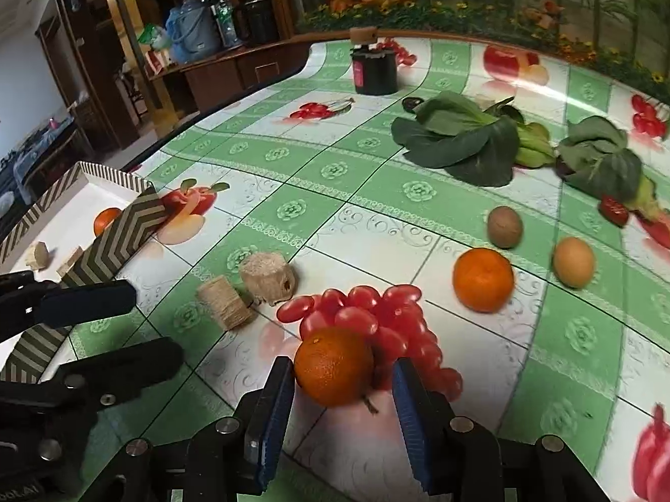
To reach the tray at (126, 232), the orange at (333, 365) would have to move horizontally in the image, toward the left.
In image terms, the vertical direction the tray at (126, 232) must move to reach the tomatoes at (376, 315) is down.
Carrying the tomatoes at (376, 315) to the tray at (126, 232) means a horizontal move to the left in the frame.
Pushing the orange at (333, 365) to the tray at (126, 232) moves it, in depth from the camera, farther
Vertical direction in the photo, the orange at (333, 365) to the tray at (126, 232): up.
